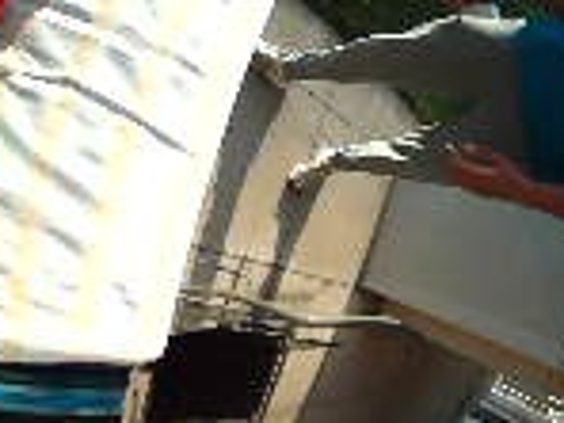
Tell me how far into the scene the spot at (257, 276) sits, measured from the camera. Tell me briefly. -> About 48.8 inches from the camera.
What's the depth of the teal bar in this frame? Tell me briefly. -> Close to 9.1 inches.
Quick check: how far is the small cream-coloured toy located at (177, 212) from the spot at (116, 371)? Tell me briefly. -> I can't tell, because I don't see any small cream-coloured toy.
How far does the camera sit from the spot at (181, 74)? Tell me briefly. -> Roughly 10.2 inches from the viewpoint.
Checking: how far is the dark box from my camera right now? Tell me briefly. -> Roughly 25.3 inches.
